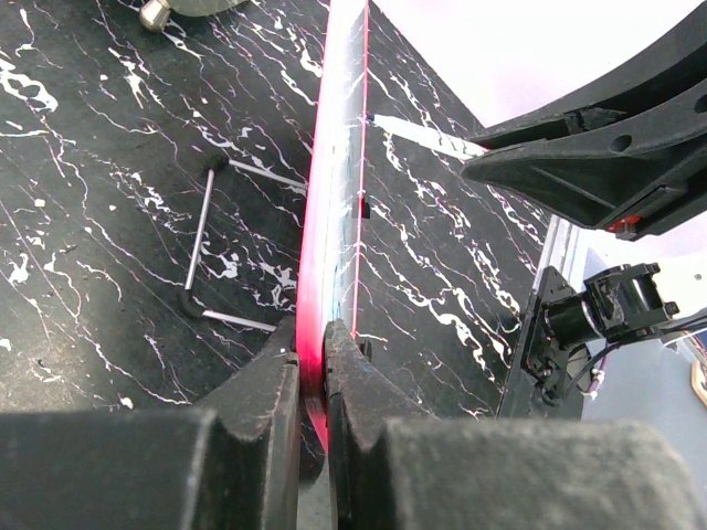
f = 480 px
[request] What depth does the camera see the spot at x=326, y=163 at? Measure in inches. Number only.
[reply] 4.9
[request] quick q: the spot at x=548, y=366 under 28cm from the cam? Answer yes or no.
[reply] No.
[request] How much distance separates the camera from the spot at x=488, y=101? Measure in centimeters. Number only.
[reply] 78.6
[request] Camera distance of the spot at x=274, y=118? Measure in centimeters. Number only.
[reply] 49.4
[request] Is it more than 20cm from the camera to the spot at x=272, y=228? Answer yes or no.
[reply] Yes.
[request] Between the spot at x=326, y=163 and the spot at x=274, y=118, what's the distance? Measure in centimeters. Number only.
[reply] 39.9
